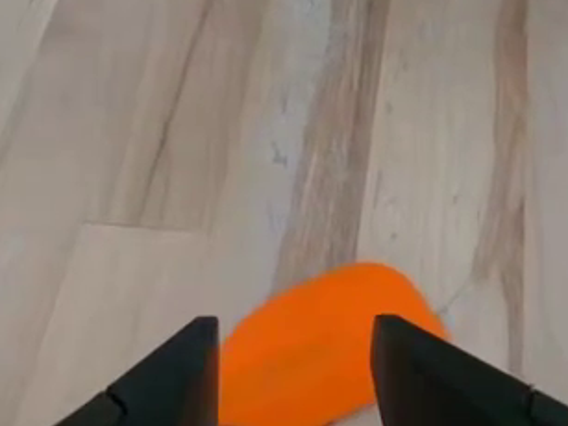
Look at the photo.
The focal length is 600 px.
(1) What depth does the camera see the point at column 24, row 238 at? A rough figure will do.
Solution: ~20 centimeters
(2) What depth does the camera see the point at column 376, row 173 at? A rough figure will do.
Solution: ~20 centimeters
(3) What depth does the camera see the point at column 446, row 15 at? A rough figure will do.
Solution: ~22 centimeters
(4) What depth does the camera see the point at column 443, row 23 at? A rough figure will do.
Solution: ~22 centimeters
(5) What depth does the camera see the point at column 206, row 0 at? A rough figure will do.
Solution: ~24 centimeters
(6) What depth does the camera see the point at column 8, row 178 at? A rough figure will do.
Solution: ~22 centimeters
